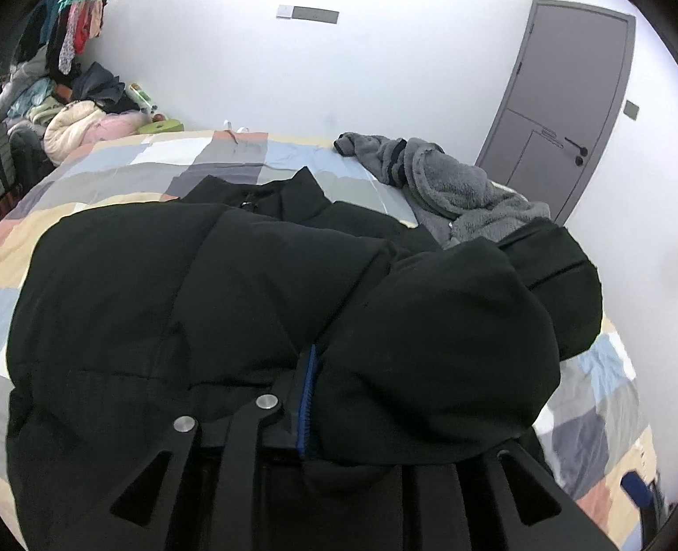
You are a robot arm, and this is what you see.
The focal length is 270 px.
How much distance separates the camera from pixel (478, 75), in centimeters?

Looks like 123.0 centimeters.

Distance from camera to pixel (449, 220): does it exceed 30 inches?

no

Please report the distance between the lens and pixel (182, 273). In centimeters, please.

About 15.2 centimeters.

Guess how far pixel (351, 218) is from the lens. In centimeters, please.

It's roughly 34.5 centimeters from the lens.

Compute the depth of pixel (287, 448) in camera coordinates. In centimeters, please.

6.0 centimeters or so.

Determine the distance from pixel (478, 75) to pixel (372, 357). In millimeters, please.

It comes to 1970 millimeters.

